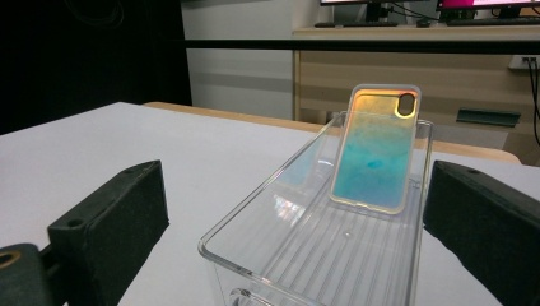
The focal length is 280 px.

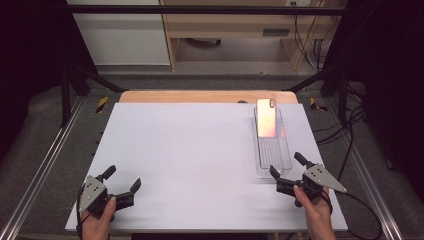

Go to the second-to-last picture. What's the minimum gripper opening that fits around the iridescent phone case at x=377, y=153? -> Somewhere near 7.0 centimeters.
